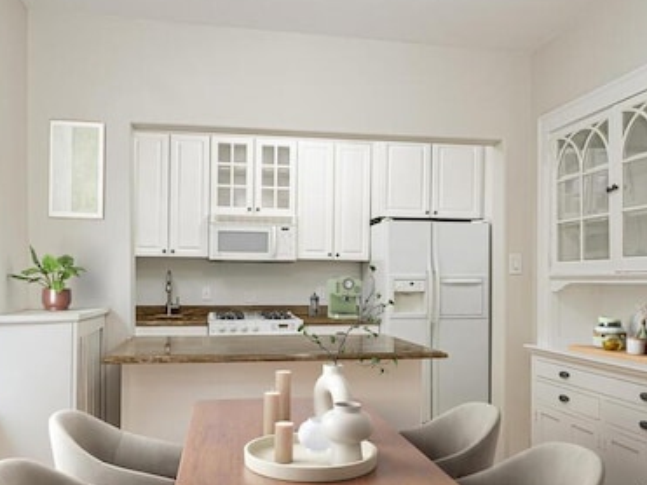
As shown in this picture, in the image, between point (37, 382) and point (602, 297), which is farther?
point (602, 297)

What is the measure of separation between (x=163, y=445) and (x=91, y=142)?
6.27 ft

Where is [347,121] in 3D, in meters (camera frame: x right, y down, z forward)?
(0.15, -0.73, 3.75)

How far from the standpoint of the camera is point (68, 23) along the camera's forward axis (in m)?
3.48

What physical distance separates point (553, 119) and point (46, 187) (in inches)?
117

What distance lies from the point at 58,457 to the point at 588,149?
3007 millimetres

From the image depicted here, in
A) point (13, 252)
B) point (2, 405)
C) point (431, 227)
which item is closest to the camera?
point (2, 405)

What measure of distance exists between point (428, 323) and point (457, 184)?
1.22 m

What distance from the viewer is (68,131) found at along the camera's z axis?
347cm

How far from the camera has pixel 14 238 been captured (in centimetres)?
318

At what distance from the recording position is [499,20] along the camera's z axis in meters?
3.53

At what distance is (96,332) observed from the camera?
3180 millimetres

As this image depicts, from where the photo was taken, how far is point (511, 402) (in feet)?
12.8

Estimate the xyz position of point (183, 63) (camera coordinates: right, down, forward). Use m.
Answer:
(-0.80, -1.02, 3.58)

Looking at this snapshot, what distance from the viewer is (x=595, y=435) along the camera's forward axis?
3015mm

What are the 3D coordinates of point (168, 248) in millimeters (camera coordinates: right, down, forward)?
(-1248, 55, 4897)

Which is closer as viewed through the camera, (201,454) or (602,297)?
(201,454)

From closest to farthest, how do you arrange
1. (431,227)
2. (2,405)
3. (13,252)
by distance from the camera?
1. (2,405)
2. (13,252)
3. (431,227)

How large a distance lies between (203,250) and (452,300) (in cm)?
202

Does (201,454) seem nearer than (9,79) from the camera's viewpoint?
Yes

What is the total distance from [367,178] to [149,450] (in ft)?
11.0

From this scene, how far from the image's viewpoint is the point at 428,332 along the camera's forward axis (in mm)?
4596

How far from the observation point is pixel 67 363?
2.71 metres
